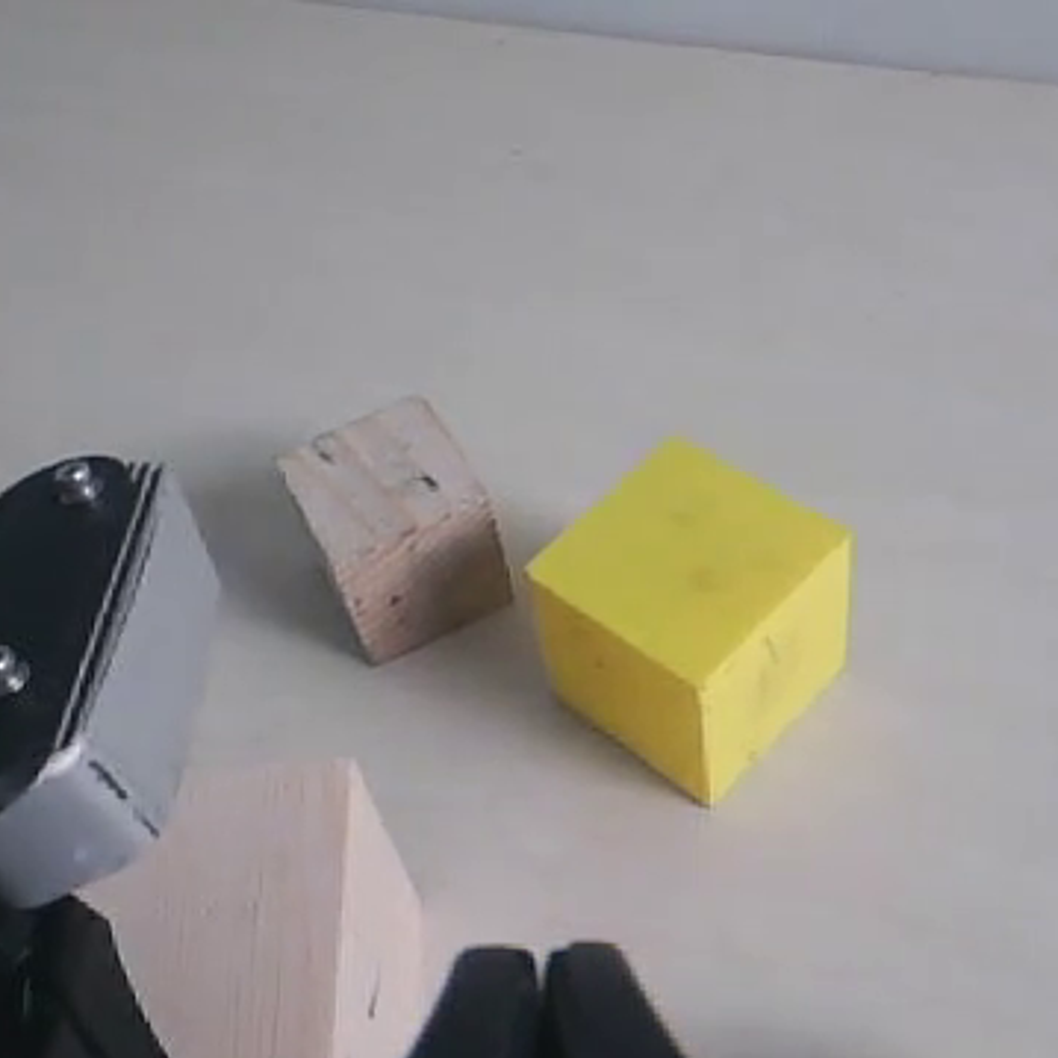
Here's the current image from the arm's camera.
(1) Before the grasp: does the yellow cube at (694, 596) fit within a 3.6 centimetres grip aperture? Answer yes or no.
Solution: no
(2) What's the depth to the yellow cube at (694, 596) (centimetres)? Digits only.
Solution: 36
